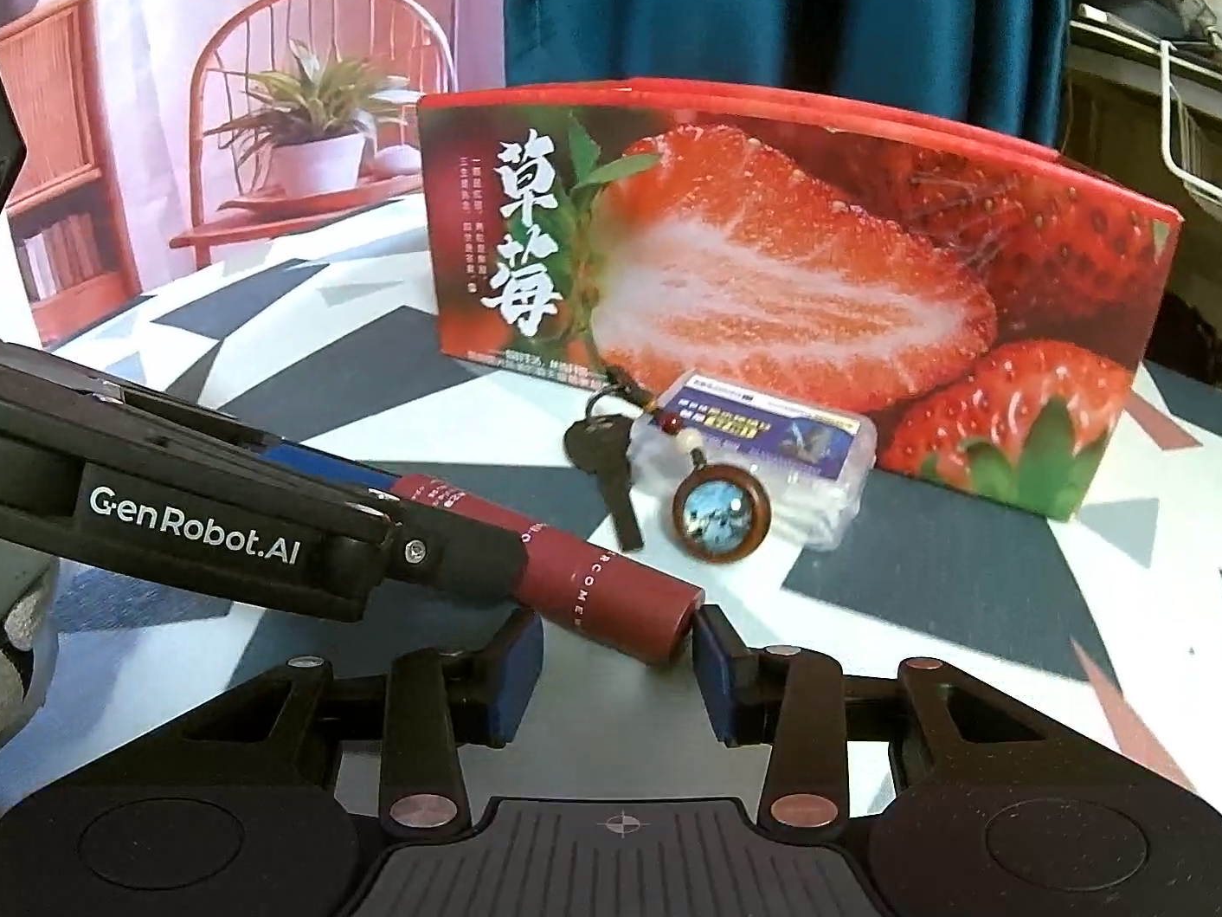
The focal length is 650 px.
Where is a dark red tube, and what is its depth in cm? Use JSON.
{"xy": [624, 604], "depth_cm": 15.5}
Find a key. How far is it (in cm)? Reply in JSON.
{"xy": [594, 444], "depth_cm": 24.7}
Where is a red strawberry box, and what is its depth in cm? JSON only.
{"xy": [960, 287], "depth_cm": 18.8}
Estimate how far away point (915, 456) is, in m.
0.228
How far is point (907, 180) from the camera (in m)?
0.177
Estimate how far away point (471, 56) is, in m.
0.817
